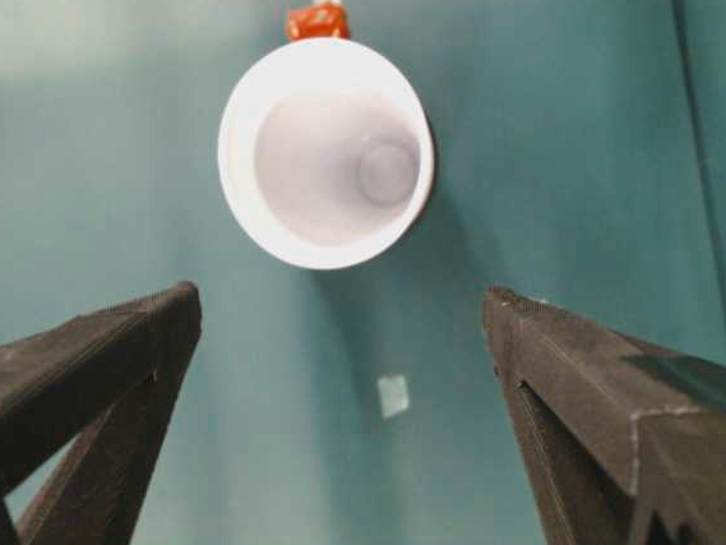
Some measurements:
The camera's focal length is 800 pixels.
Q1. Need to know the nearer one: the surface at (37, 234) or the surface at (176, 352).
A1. The surface at (176, 352).

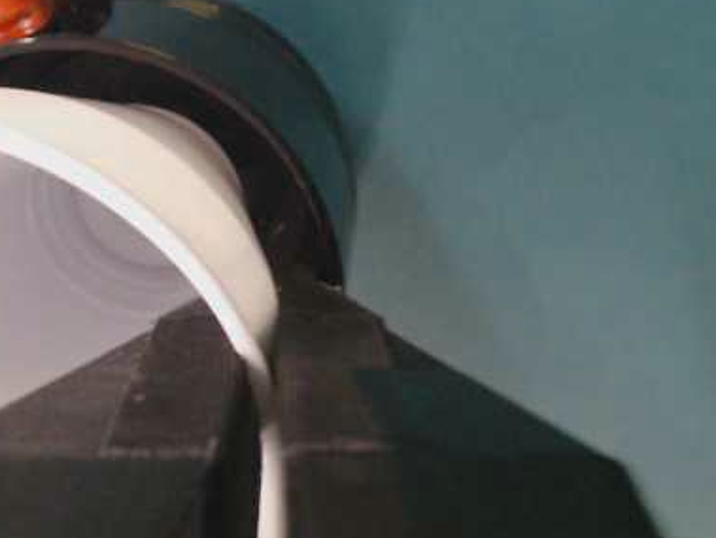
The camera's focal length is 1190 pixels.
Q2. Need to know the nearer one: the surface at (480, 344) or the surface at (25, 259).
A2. The surface at (25, 259).

